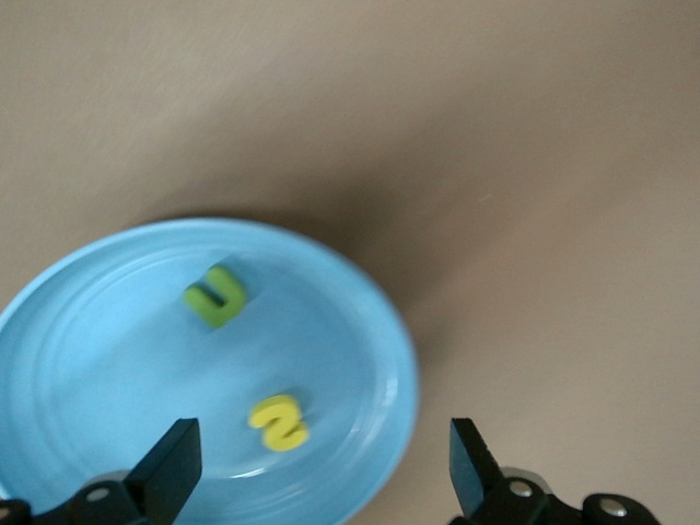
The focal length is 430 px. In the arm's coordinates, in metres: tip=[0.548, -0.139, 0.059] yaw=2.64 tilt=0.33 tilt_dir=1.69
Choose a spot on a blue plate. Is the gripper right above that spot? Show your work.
Blue plate: at (107, 358)
Spot straight below the gripper: (310, 349)
Error right in the picture ≈ -0.096 m
Error up in the picture ≈ 0.009 m (as if seen from straight overhead; perspective puts the point's pixel below the landing spot)
Picture right, in the arm's axes = (cos(yaw), sin(yaw)) = (cos(2.64), sin(2.64)) = (-0.877, 0.481)
Picture up, in the arm's axes = (-sin(yaw), cos(yaw)) = (-0.481, -0.877)
Move = error right × picture right + error up × picture up = -0.096 × (-0.877, 0.481) + 0.009 × (-0.481, -0.877) = (0.080, -0.054) m
Goal = tip + move = (0.548, -0.139) + (0.080, -0.054) = (0.628, -0.193) m
Length of the move = √(0.080² + (-0.054)²) = 0.097 m
Lined up (within 0.02 m)? 0.097 ≥ 0.02, so no
